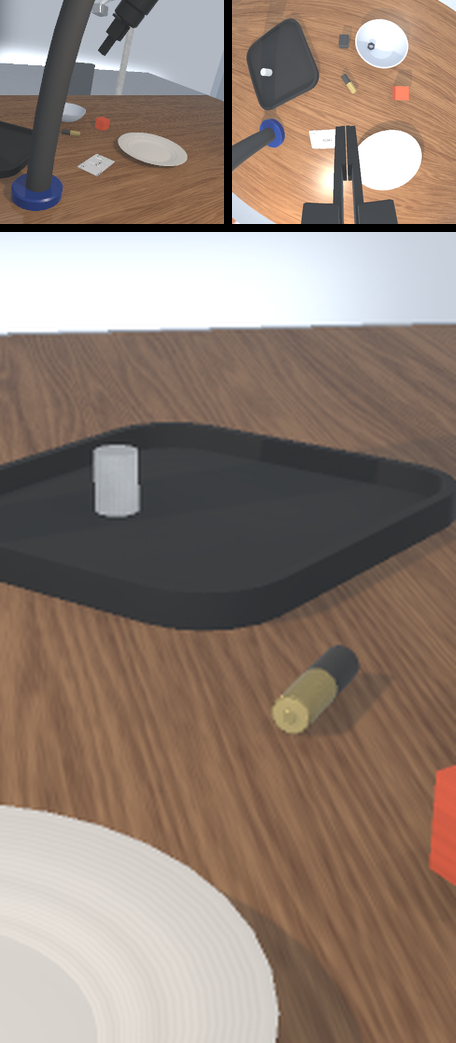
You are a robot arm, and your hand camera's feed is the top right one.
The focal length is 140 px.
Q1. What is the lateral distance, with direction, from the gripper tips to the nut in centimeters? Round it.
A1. right by 7 centimeters

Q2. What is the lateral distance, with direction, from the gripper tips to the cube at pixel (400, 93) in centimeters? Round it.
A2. right by 13 centimeters

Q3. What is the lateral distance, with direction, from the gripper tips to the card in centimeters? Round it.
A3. left by 6 centimeters

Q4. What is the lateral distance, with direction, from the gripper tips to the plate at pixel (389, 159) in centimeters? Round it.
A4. right by 12 centimeters

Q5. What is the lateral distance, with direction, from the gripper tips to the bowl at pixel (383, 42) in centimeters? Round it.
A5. right by 10 centimeters

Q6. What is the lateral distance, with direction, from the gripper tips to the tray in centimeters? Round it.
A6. left by 16 centimeters

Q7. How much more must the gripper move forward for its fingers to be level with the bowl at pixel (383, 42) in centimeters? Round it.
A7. 27 centimeters

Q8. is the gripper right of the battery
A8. no

